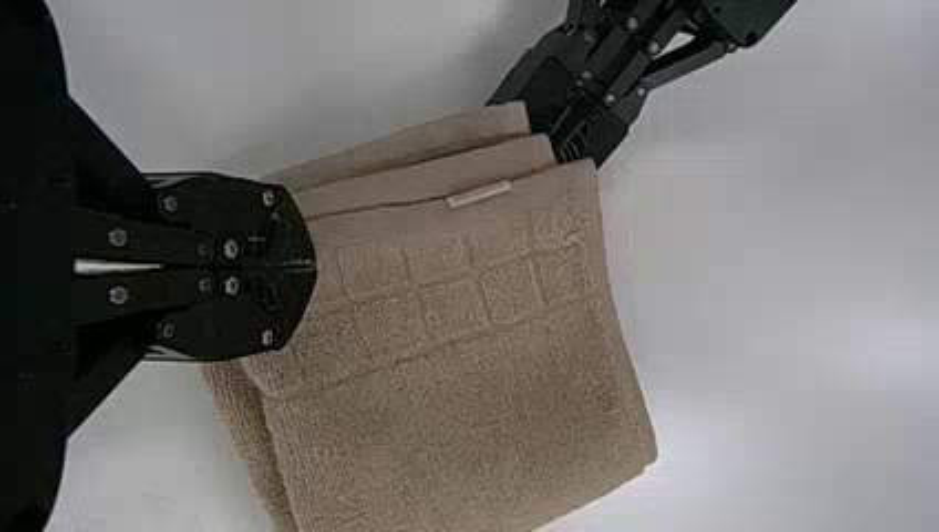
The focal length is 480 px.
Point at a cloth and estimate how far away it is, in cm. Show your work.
Position in the image: (441, 415)
Endpoints: (208, 385), (610, 297)
Apparent size = √((610 − 208)² + (385 − 297)²) = 412 px
Physical size ≈ 19.4 cm
Distance = focal length × physical size ÷ apparent size = 480 × 19.4 ÷ 412 = 22.6 cm
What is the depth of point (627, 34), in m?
0.21
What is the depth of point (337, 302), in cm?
19.9
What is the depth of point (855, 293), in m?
0.37
